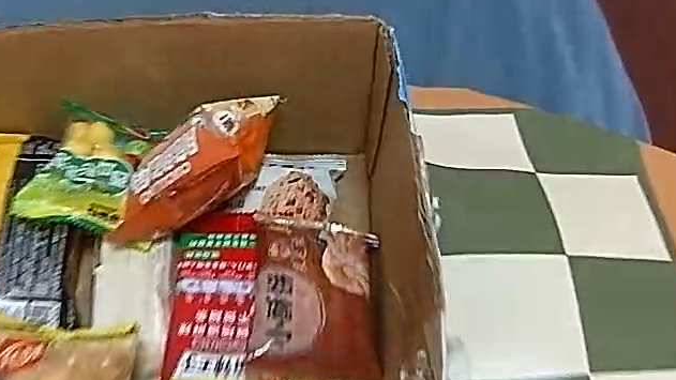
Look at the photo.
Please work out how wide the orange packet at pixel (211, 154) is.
0.042 metres or so.
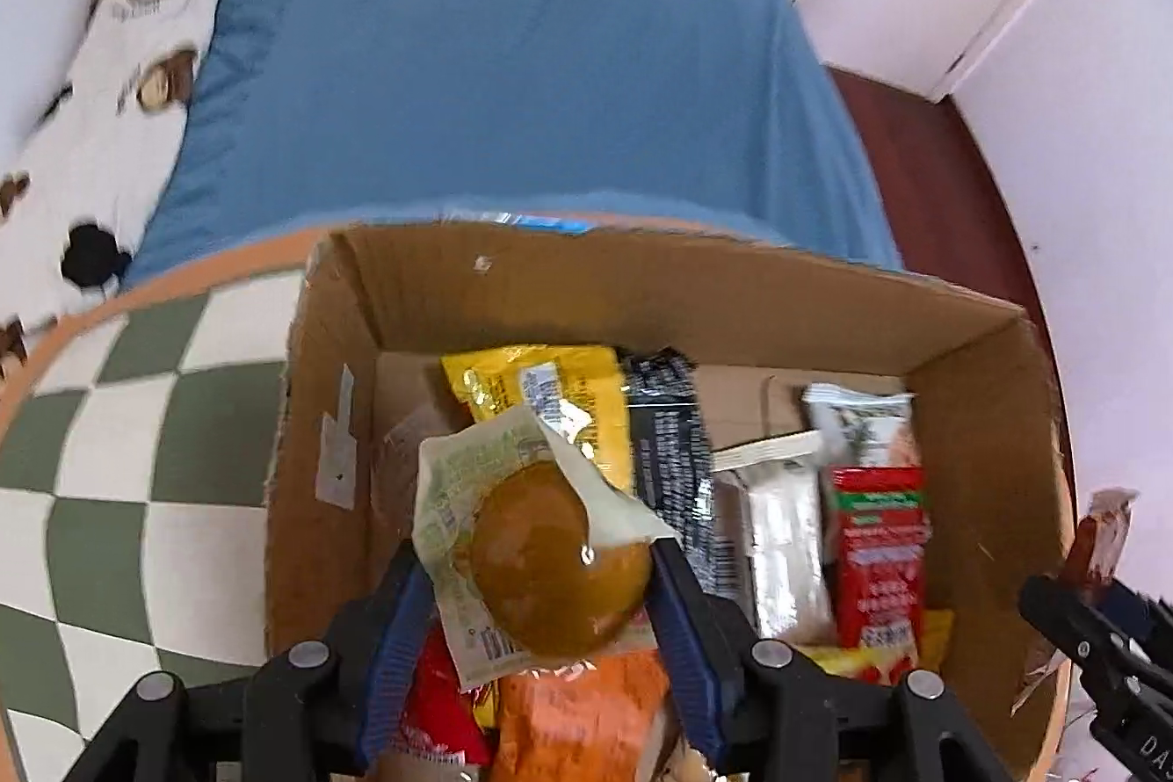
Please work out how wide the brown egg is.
0.037 metres or so.
